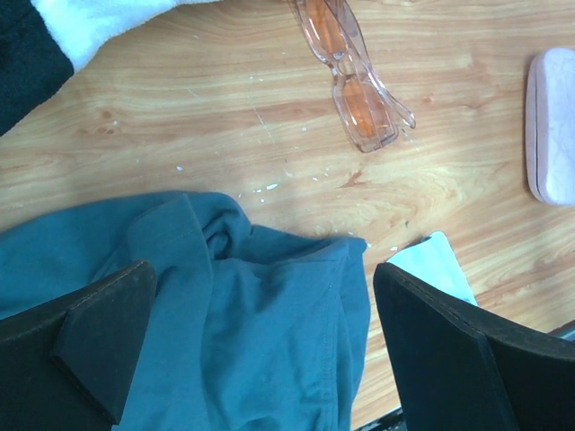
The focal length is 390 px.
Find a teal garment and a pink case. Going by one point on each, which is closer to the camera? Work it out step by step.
Teal garment: pixel (250, 363), depth ~ 24.8 cm
Pink case: pixel (560, 92), depth ~ 37.3 cm
Compare the depths: 24.8 < 37.3
Closer to the camera: teal garment
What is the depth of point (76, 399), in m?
0.09
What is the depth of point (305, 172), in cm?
30.8
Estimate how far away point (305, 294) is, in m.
0.26
